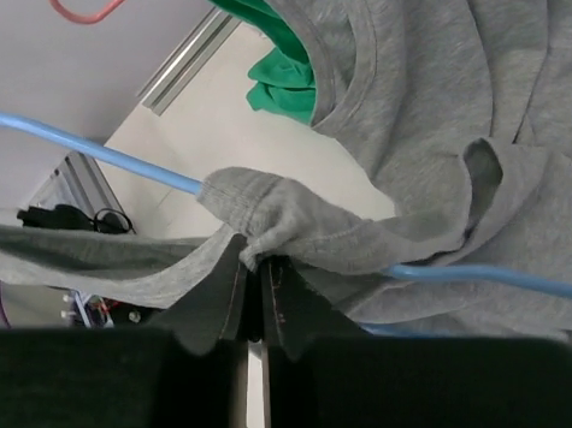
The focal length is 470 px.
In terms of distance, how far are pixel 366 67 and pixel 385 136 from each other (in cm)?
6.9

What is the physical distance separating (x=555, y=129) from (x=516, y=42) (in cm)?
7.6

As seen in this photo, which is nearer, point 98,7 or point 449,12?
point 449,12

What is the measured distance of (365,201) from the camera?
1.542 feet

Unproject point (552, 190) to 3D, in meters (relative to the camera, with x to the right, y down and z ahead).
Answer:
(0.182, -0.016, 0.329)

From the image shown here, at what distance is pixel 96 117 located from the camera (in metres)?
0.790

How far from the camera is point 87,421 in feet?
0.100

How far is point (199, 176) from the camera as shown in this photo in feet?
1.998

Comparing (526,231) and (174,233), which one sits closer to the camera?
(526,231)

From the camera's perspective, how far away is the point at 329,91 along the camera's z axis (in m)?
0.369

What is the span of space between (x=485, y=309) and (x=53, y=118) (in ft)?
2.310

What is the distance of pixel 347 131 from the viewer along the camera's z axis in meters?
0.394

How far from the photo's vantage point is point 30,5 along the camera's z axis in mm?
626

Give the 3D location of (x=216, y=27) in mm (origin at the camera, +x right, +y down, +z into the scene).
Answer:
(-104, -278, 680)

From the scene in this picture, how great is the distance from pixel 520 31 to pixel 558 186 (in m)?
0.114

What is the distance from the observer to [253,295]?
4.31 inches

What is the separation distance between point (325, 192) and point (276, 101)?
13.6cm

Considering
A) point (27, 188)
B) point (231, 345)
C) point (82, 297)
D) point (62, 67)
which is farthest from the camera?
point (27, 188)

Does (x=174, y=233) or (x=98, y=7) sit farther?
(x=98, y=7)

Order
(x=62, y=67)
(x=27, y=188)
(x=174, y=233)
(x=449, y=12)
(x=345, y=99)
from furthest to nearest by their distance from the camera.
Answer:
(x=27, y=188) > (x=62, y=67) > (x=174, y=233) > (x=345, y=99) > (x=449, y=12)

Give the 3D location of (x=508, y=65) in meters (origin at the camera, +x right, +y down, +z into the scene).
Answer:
(0.170, -0.114, 0.363)

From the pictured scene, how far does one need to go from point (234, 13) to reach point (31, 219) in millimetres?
303

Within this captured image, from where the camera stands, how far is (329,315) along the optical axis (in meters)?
0.085
